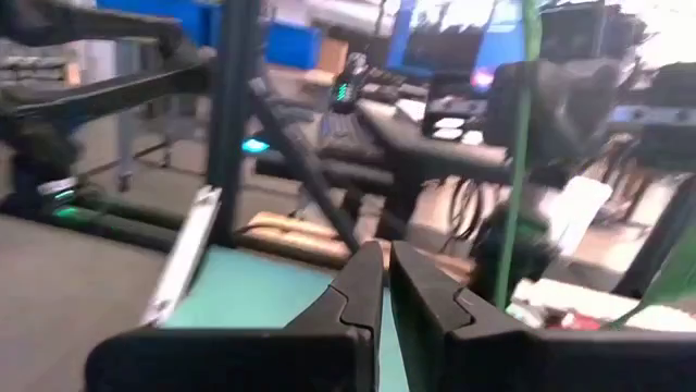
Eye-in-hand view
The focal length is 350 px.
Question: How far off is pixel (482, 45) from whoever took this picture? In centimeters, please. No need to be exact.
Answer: Its depth is about 80 cm.

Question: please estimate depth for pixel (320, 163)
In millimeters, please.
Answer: 743 mm from the camera.

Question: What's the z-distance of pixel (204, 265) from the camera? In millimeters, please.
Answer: Roughly 410 mm from the viewpoint.

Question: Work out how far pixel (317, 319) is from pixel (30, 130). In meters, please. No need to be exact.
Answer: They're about 0.53 m apart.

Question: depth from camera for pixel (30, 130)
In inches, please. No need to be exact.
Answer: Estimated at 17 in.

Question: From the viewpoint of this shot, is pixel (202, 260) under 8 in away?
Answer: No.

